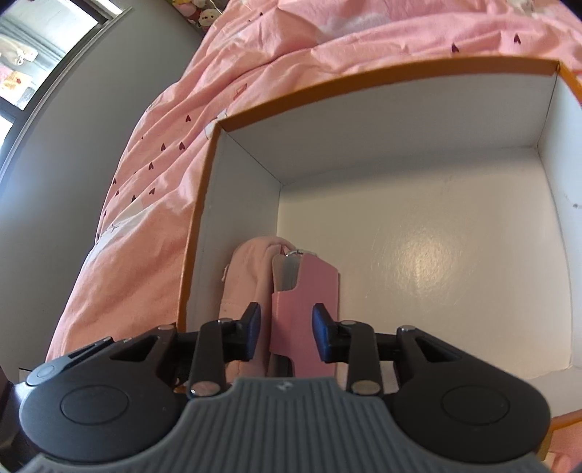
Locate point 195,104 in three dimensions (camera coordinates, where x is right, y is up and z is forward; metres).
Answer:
(-0.152, 0.241, 0.387)

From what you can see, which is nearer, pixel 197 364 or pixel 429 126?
pixel 197 364

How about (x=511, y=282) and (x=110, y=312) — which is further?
(x=110, y=312)

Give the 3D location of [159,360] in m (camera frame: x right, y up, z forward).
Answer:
(-0.036, -0.031, 0.065)

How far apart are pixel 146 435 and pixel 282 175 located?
25.4 centimetres

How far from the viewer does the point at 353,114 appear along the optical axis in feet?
0.607

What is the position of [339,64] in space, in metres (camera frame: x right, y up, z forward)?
(0.061, 0.214, 0.255)

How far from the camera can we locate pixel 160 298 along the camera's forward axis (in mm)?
265

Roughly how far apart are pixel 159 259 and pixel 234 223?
0.127 metres

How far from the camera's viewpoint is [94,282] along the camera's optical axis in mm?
250

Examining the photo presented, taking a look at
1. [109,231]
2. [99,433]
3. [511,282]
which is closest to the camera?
[99,433]

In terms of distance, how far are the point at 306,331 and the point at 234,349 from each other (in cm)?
7.8

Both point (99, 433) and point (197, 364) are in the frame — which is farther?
point (197, 364)

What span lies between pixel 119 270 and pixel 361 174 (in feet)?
0.889

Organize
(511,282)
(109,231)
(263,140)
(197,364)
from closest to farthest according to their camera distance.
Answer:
(197,364), (511,282), (263,140), (109,231)

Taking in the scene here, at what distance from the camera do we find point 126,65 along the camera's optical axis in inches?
38.50

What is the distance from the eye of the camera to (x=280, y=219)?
0.261m

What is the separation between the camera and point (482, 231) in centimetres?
17.1

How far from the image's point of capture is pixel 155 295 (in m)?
0.267

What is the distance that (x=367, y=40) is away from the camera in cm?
22.7

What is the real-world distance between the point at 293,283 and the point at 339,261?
0.063 m

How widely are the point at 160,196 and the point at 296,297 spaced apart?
252mm

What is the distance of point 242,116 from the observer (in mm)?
195
